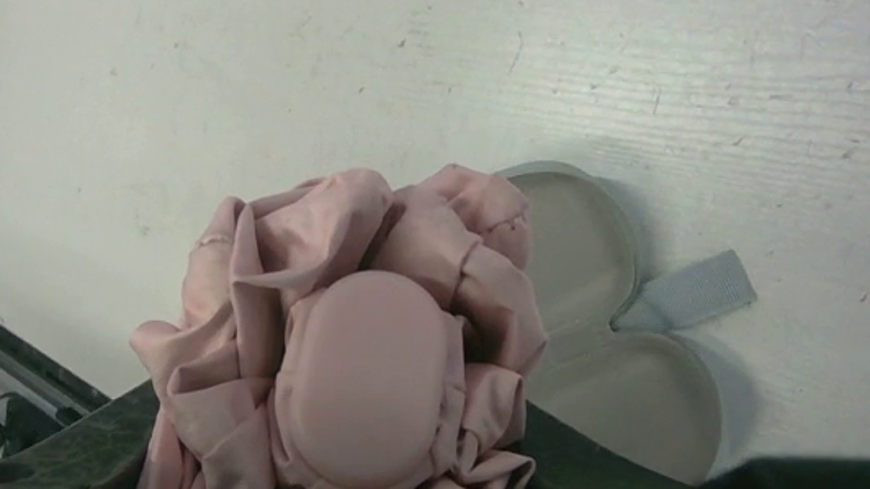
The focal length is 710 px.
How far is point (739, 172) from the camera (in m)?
0.279
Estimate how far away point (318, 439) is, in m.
0.079
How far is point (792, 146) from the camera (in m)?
0.267
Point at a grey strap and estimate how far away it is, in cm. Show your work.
Location: (705, 290)
Opposite edges: (613, 325), (746, 274)
Size in the image = √((746 - 613)² + (325 - 274)²) = 142 px
Physical size ≈ 5.6 cm
Distance from the camera = focal length × physical size / size in the image = 710 × 5.6 / 142 = 28.0 cm
